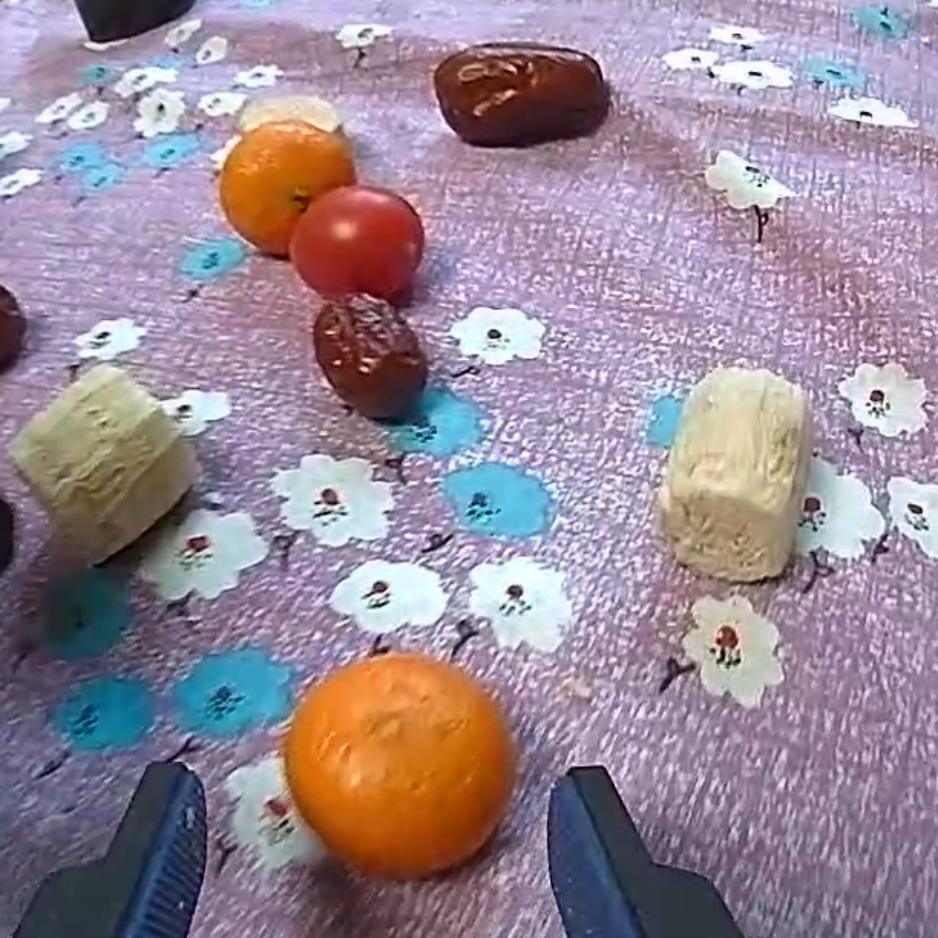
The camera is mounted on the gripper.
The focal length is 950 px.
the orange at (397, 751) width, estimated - 3 cm
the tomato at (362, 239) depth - 21 cm
